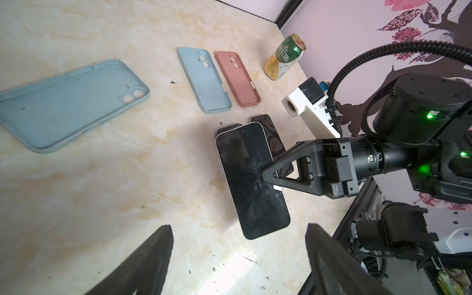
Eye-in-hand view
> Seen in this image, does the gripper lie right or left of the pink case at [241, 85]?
Left.
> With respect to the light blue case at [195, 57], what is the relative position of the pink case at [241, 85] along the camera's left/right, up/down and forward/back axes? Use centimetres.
Right: 10.3cm, down: 4.1cm and forward: 5.1cm.
